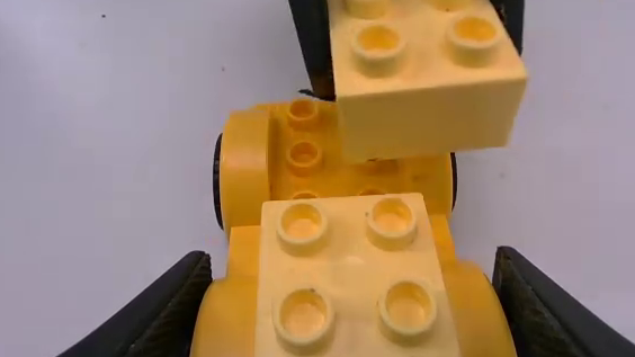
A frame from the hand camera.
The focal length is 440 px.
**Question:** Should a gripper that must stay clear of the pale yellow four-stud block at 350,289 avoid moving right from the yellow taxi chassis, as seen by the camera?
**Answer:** yes

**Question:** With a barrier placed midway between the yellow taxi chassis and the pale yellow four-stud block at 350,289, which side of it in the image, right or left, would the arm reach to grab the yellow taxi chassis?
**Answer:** left

